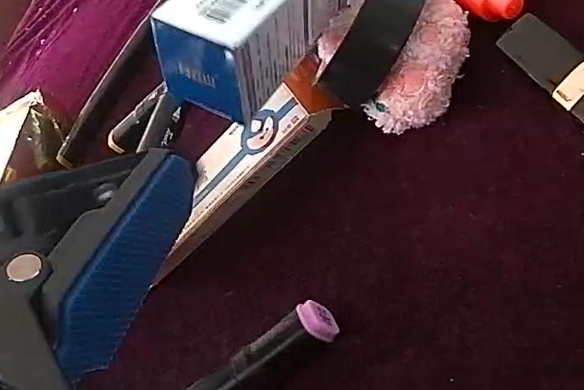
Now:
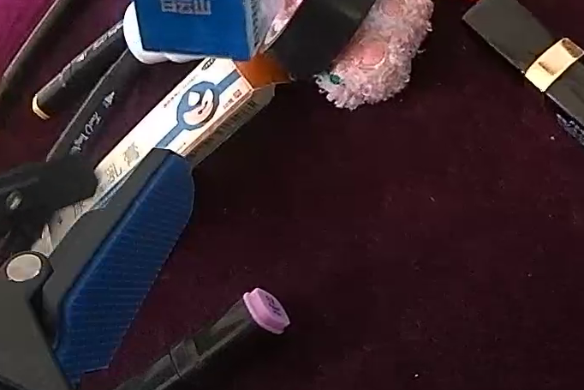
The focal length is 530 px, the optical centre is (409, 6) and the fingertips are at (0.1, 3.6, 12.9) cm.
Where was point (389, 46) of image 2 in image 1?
[427, 74]
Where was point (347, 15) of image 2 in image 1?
[387, 46]
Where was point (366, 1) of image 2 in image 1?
[404, 32]
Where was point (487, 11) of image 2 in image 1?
[518, 36]
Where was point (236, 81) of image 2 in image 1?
[294, 108]
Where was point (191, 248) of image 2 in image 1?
[252, 264]
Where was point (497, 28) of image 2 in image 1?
[528, 52]
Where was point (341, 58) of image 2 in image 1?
[384, 87]
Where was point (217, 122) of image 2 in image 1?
[277, 146]
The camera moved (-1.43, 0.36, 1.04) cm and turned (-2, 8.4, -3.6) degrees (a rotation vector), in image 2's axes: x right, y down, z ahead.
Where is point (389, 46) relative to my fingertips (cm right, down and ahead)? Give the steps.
Same point in image 1: (427, 74)
Lens distortion: small
Corrected for the turn = (427, 74) rotated by (2, -8.4, 3.6) degrees = (345, 54)
Disparity in x = 345 - 389 = -44 px
Pixels from centre = 345 - 409 = -64 px
Depth = (focal length * move right - pixels from centre * move ahead) / disparity = (530 * (-1.43) - (-64) * 1.04) / (-44) = (-757.9 - (-66.56)) / (-44) = -691.34 / (-44) = 15.7 cm
Right of the camera = (x - centre x) * depth / focal length = (389 - 409) * 15.7 / 530 = -0.6 cm
Down from the camera = (y - centre y) * depth / focal length = (46 - 6) * 15.7 / 530 = 1.2 cm
Offset = (right, down, depth) - fingertips = (-0.6, 1.2, 15.7) - (0.1, 3.6, 12.9) = (-0.7, -2.4, 2.8) cm
Between the fingers? no
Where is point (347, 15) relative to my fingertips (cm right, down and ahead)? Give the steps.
Same point in image 1: (387, 46)
Lens distortion: small
Corrected for the turn = (387, 46) rotated by (2, -8.4, 3.6) degrees = (306, 24)
Disparity in x = 306 - 347 = -41 px
Pixels from centre = 306 - 409 = -103 px
Depth = (focal length * move right - pixels from centre * move ahead) / disparity = (530 * (-1.43) - (-103) * 1.04) / (-41) = (-757.9 - (-107.12)) / (-41) = -650.78 / (-41) = 15.9 cm
Right of the camera = (x - centre x) * depth / focal length = (347 - 409) * 15.9 / 530 = -1.9 cm
Down from the camera = (y - centre y) * depth / focal length = (15 - 6) * 15.9 / 530 = 0.3 cm
Offset = (right, down, depth) - fingertips = (-1.9, 0.3, 15.9) - (0.1, 3.6, 12.9) = (-2.0, -3.3, 3.0) cm
Between the fingers? no
